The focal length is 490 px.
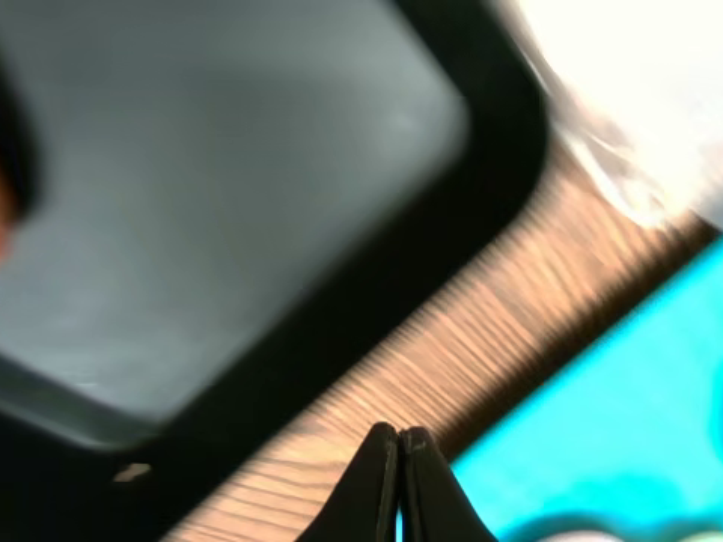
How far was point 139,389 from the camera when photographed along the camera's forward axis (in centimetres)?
16.8

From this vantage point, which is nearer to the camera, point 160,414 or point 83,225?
point 83,225

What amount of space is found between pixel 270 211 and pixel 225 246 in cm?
1.7

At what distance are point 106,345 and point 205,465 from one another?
6.2cm

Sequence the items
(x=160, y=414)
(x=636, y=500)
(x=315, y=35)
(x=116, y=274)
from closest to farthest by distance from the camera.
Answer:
1. (x=315, y=35)
2. (x=116, y=274)
3. (x=160, y=414)
4. (x=636, y=500)

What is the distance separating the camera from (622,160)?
0.151 metres

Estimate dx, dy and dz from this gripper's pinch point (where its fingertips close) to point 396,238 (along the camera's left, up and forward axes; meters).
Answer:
(-0.005, 0.044, 0.063)

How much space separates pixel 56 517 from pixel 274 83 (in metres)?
0.175

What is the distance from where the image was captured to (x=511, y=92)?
143mm

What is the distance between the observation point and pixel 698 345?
20.2 centimetres

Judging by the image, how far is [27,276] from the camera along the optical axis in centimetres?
14.5

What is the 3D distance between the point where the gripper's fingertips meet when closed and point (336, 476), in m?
0.121

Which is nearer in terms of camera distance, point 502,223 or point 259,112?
point 259,112

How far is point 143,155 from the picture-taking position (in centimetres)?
13.5

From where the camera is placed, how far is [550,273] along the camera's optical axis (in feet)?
0.574

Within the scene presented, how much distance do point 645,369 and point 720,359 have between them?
0.131ft

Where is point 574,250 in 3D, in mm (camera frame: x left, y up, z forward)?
(-78, 7, 172)

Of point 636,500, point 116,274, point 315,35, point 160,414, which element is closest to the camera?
point 315,35

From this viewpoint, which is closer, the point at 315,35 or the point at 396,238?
the point at 315,35

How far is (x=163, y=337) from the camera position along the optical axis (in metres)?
0.161

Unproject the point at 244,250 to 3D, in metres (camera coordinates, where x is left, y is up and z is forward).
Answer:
(0.035, 0.006, 0.152)

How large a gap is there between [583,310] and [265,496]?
14.8cm

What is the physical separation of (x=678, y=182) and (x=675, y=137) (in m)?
0.018

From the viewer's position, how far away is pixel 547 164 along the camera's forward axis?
15.5 centimetres

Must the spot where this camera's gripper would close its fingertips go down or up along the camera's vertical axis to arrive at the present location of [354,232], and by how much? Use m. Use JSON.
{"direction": "up", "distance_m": 0.046}

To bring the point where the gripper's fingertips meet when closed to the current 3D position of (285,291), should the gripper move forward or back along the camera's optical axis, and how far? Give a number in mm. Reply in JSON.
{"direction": "forward", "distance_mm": 66}

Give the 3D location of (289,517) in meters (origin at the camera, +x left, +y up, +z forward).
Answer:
(0.030, -0.105, 0.209)
